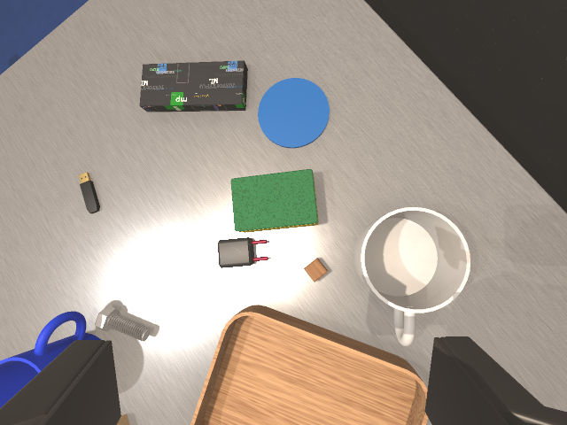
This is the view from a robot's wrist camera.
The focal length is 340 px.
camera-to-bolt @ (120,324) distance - 38.5 cm.
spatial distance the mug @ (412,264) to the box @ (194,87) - 32.3 cm.
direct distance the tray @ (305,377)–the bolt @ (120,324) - 21.7 cm.
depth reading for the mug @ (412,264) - 36.5 cm.
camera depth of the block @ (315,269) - 36.3 cm.
